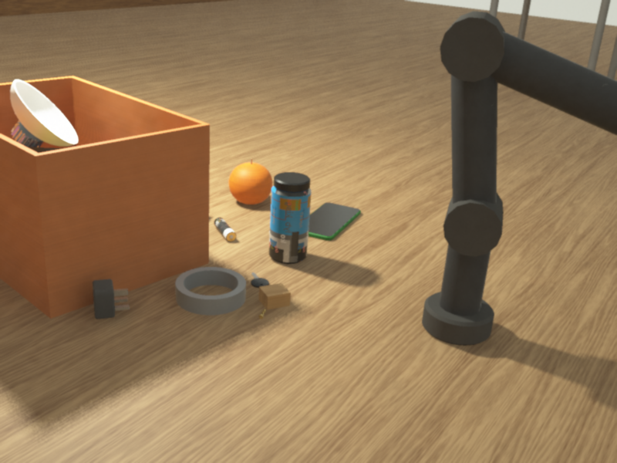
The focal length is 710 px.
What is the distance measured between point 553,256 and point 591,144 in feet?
2.68

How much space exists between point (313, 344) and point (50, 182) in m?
0.38

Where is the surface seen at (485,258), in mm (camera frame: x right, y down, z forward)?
(224, 35, 896)

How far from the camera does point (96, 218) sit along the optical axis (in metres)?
0.92

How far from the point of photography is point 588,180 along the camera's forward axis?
1598 mm

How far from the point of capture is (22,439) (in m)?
0.71

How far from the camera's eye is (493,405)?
0.81 metres

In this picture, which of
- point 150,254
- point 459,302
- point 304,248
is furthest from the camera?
point 304,248

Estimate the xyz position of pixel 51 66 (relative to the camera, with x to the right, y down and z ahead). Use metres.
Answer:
(-0.864, -0.553, 2.378)

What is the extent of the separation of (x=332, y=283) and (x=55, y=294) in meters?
0.39

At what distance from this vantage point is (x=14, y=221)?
923mm

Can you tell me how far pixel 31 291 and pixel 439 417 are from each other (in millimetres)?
551

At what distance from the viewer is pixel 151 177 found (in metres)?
0.96

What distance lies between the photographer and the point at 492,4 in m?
2.56

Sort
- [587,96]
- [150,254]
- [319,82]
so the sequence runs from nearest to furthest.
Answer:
[587,96] → [150,254] → [319,82]

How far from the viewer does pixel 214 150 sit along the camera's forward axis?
5.345 ft

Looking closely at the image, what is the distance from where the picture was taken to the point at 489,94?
817 millimetres

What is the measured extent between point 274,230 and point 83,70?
153.6 centimetres

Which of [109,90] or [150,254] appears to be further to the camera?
[109,90]

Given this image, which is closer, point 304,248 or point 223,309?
point 223,309

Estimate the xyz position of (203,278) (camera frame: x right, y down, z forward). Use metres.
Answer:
(-0.151, 0.069, 1.024)

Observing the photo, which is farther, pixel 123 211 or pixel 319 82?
pixel 319 82

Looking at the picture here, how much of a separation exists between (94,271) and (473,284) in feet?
1.63
